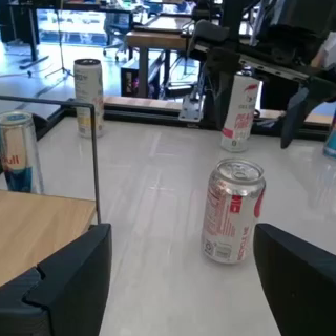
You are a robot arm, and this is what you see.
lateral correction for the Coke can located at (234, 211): right
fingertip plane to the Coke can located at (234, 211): 246 mm
